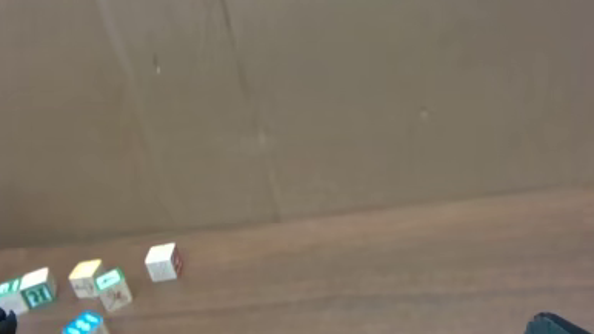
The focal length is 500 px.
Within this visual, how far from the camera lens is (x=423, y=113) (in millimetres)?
563

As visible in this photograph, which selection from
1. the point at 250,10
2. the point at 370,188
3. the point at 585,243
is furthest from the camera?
the point at 370,188

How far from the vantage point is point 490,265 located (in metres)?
0.48

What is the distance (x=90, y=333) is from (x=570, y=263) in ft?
1.49

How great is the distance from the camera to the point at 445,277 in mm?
485

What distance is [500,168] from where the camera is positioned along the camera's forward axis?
0.58 meters

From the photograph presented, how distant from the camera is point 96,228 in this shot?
2.331 feet

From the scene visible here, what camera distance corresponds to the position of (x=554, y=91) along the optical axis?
534 millimetres

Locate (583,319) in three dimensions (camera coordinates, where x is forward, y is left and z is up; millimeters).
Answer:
(405, -229, -121)

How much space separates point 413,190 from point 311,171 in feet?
0.41

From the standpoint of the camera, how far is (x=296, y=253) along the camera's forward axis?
1.885 feet

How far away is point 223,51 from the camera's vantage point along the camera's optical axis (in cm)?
56.1

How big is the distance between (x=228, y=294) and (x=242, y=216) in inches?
5.87

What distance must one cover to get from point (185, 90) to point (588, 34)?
1.434ft

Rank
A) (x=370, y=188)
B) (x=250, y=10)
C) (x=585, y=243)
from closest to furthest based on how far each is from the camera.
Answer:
1. (x=585, y=243)
2. (x=250, y=10)
3. (x=370, y=188)

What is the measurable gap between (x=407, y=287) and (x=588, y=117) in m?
0.27

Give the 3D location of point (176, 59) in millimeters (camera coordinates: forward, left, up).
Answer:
(573, 141, 125)

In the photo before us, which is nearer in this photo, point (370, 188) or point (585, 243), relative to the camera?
point (585, 243)

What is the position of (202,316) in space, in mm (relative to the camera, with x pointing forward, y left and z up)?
(508, 96, -151)

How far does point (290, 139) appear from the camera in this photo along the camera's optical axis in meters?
0.60

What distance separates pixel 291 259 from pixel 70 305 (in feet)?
0.86

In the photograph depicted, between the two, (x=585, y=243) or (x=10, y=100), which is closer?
(x=585, y=243)

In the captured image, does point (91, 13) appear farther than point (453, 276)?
Yes
